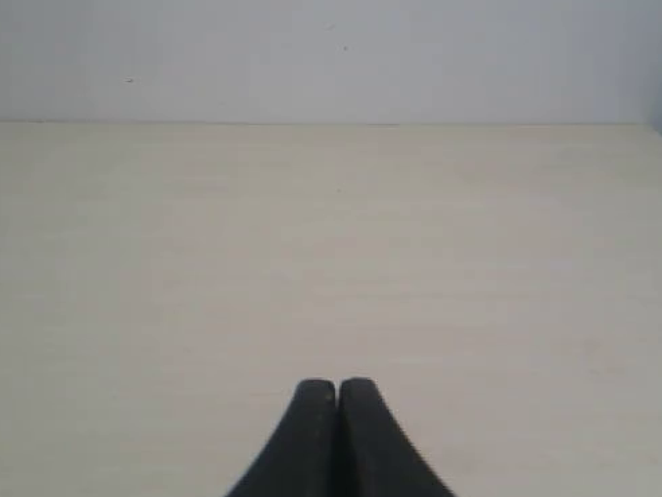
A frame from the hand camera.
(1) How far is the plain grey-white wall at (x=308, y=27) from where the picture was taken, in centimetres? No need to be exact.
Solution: 63
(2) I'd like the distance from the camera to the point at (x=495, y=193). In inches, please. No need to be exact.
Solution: 22
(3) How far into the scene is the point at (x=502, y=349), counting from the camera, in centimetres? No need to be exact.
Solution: 40
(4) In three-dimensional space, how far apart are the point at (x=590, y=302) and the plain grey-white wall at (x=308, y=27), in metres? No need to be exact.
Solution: 0.36
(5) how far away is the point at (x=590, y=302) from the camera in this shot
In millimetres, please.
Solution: 448
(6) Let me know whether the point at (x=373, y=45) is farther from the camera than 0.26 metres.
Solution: Yes
